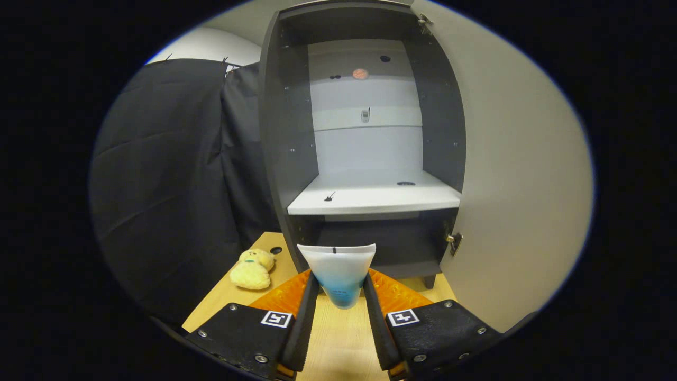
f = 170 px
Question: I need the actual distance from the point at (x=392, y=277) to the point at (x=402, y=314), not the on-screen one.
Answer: 12.2 in

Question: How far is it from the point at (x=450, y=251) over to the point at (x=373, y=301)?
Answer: I'd say 11.7 in.

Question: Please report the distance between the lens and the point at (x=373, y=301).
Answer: 3.4 in.

